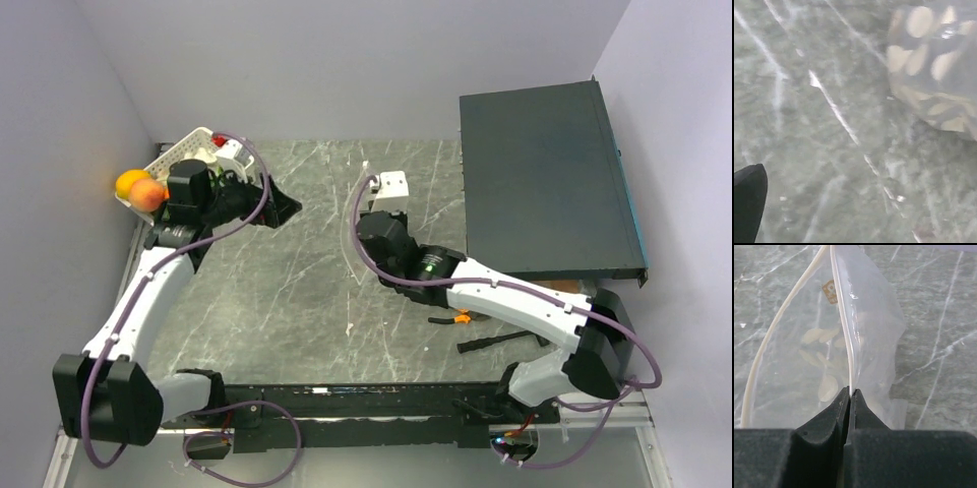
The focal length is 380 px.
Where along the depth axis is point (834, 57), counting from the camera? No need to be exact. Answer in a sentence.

Point (834, 57) lies at roughly 455 mm from the camera.

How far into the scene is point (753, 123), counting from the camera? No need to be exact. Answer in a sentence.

The scene depth at point (753, 123) is 396 mm.

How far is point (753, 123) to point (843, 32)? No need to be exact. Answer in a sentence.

As the crow flies, point (753, 123) to point (843, 32) is 161 mm.

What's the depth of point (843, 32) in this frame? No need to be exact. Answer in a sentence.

The distance from the camera to point (843, 32) is 472 mm.

